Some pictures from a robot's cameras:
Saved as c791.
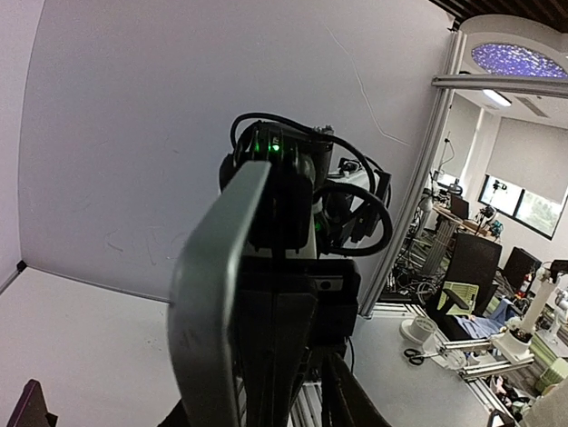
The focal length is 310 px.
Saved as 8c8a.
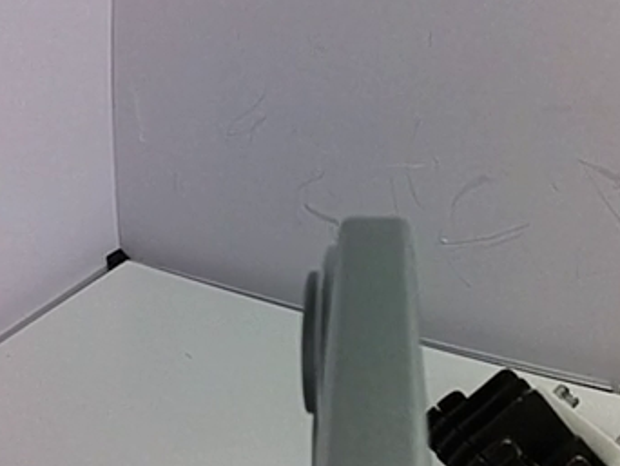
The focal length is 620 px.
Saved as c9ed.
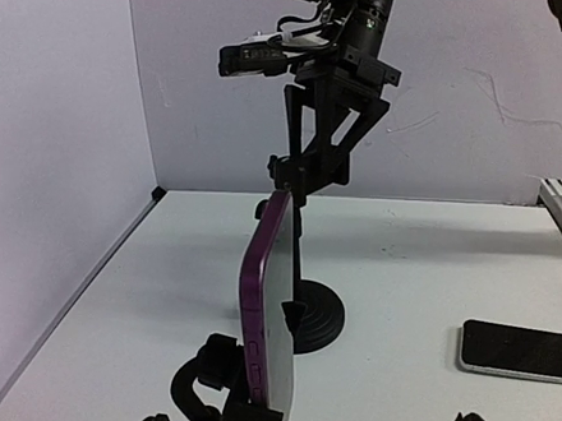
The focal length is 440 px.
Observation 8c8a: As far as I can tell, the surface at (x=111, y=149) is 0.804 meters from the camera.
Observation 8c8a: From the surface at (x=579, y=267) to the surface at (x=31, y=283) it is 0.637 meters.
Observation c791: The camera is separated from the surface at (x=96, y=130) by 0.610 meters.
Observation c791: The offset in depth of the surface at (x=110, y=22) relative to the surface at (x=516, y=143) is -2.965 meters.
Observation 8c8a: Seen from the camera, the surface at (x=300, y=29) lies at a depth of 0.648 meters.
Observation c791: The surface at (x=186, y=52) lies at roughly 0.594 meters from the camera.
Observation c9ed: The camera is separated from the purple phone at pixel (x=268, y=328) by 0.154 meters.
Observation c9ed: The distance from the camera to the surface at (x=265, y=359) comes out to 0.154 meters.
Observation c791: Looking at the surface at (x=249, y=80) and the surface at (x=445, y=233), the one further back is the surface at (x=445, y=233).
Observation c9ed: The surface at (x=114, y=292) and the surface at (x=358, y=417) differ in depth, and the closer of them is the surface at (x=358, y=417).
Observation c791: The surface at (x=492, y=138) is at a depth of 3.793 meters.
